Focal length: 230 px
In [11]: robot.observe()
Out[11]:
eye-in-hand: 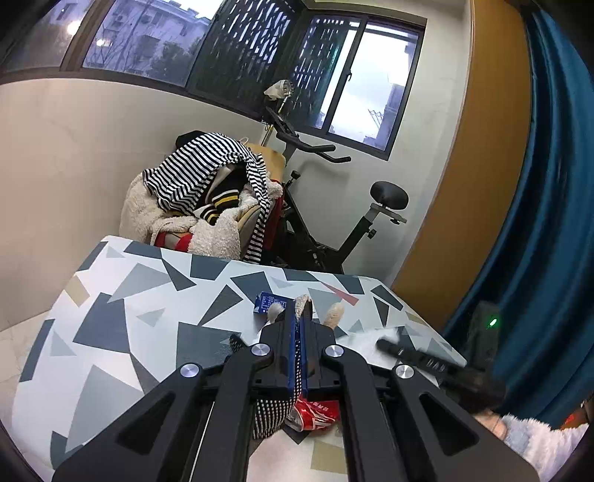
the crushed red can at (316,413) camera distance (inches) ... 9.2
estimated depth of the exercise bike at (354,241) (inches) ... 45.6
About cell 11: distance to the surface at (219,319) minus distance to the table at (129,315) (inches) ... 3.7
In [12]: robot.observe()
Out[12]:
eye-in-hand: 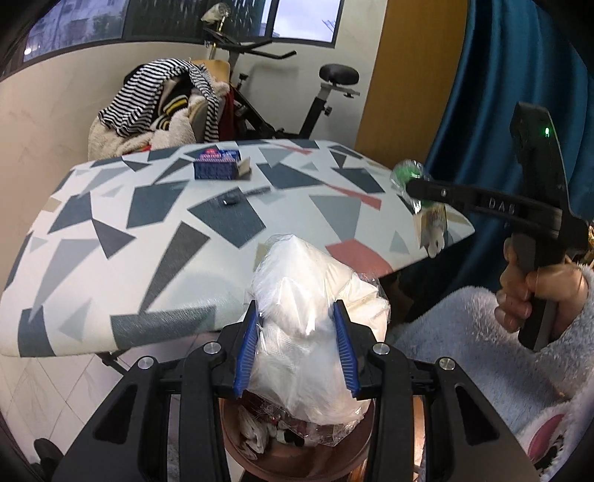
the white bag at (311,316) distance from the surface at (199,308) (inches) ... 5.2
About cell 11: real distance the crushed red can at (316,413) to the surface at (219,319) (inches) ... 10.3
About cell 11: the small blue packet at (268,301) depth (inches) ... 16.8
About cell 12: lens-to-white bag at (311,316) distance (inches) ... 5.1
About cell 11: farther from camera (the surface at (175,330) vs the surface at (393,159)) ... surface at (393,159)
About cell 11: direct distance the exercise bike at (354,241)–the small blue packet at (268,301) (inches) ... 32.5
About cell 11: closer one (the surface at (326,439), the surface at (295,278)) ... surface at (326,439)
